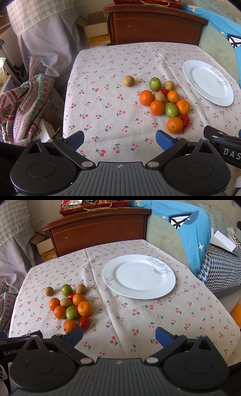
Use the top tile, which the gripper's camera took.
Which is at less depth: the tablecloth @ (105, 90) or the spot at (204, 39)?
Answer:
tablecloth @ (105, 90)
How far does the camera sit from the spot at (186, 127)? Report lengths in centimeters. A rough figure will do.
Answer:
20
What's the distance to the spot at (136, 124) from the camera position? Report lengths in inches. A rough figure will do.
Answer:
8
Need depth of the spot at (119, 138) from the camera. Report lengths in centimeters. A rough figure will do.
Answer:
20
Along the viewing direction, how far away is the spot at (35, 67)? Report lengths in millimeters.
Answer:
387
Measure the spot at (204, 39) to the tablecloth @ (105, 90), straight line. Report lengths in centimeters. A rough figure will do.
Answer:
56
